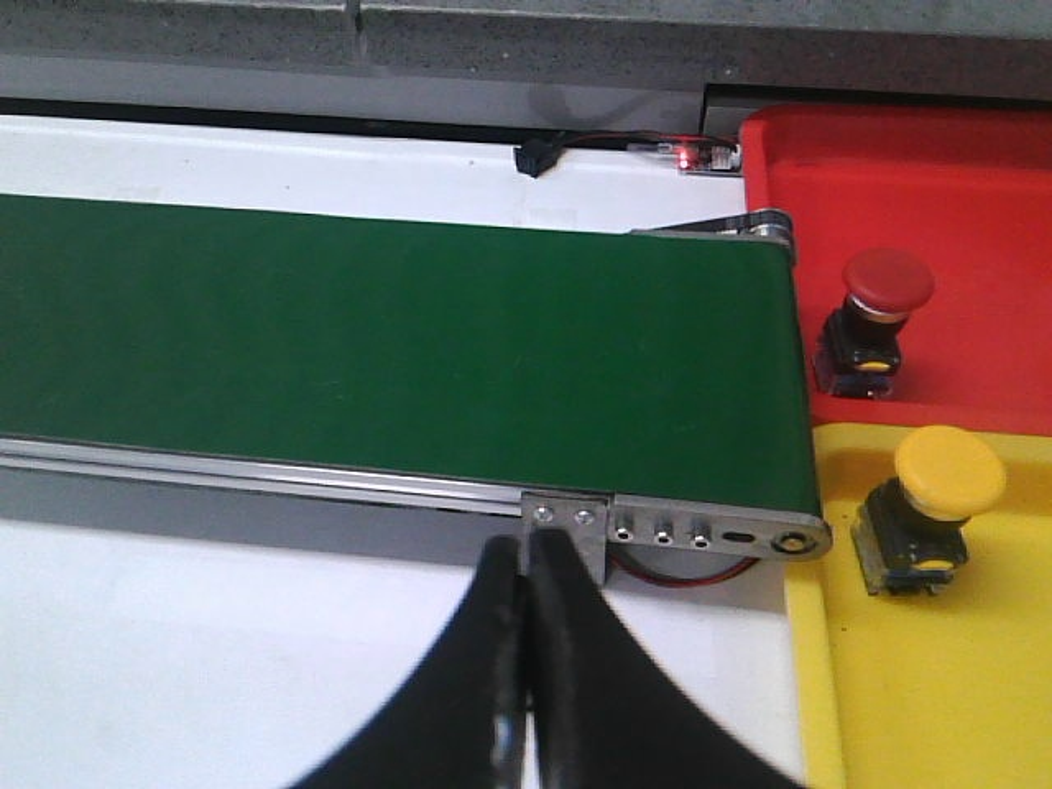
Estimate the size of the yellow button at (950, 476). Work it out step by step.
True size ≈ 3.5 cm
Opposite edges: (950, 428), (950, 520)
Size in the image = 520 − 428 = 92 px
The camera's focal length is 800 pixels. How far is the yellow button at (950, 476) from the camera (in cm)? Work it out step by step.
Distance from the camera = focal length × true size / size in the image = 800 × 3.5 / 92 = 30.4 cm
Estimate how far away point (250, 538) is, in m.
0.366
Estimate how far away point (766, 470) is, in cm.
29.9
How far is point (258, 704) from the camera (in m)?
0.321
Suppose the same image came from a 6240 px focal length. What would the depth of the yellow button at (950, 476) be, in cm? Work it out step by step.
Distance from the camera = focal length × true size / size in the image = 6240 × 3.5 / 92 = 237.4 cm
